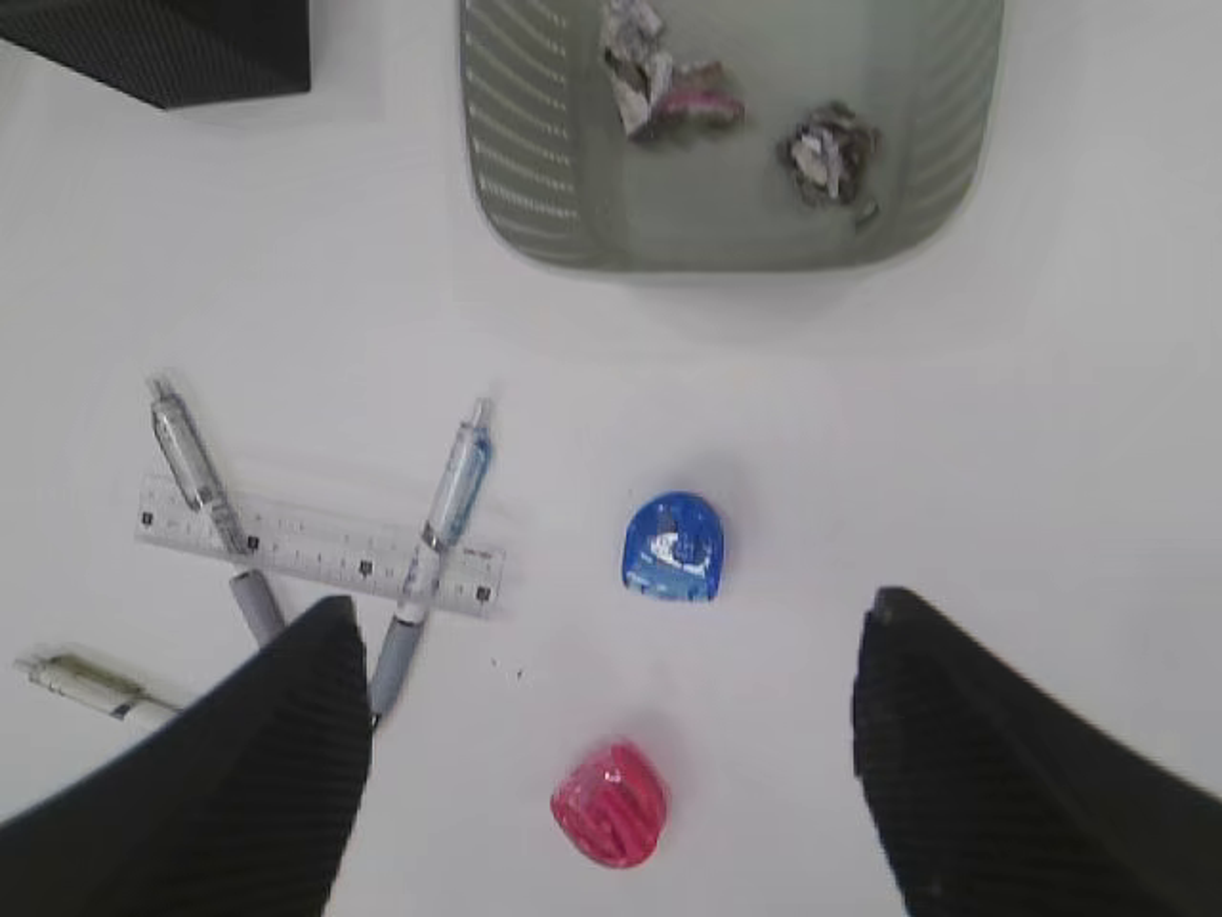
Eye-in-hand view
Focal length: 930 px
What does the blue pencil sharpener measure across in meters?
From the image, the width of the blue pencil sharpener is estimated at 0.036 m.
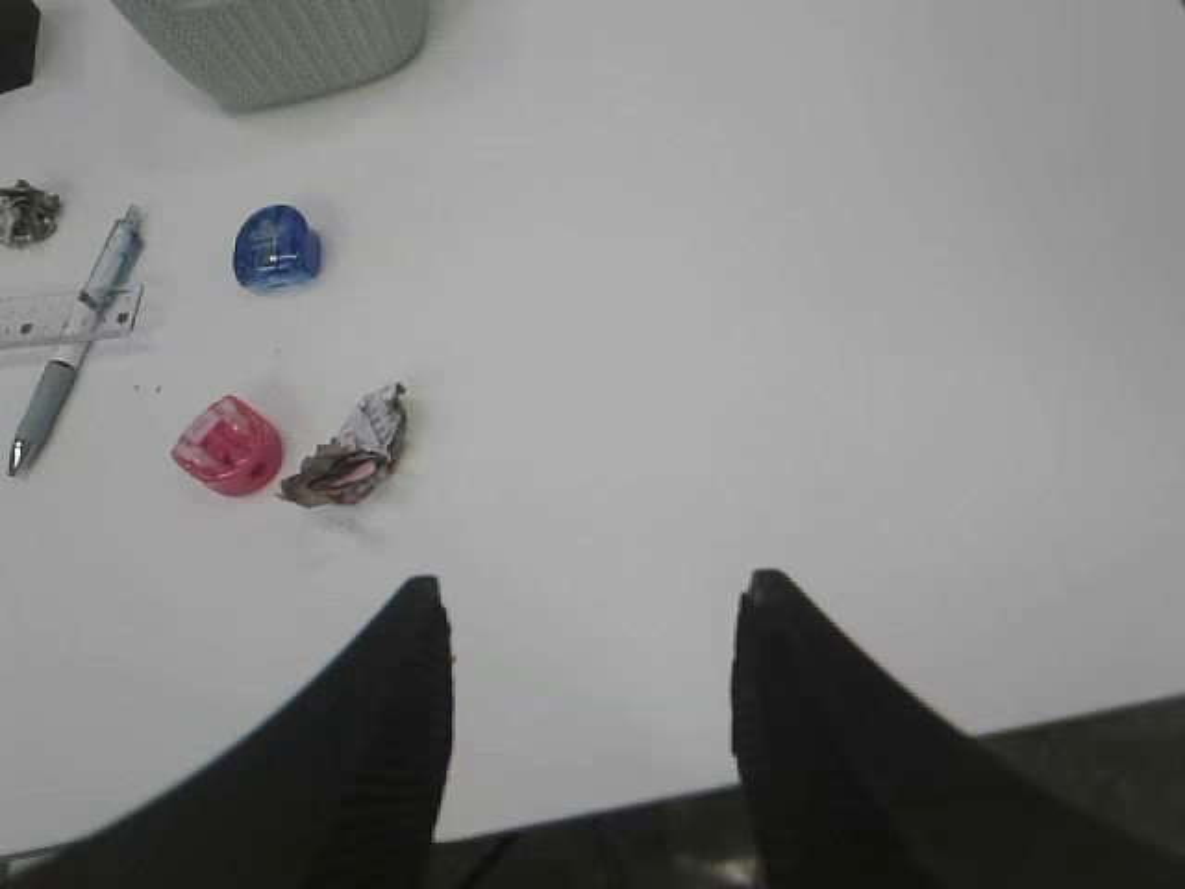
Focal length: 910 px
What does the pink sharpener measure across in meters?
From the image, the width of the pink sharpener is estimated at 0.041 m.
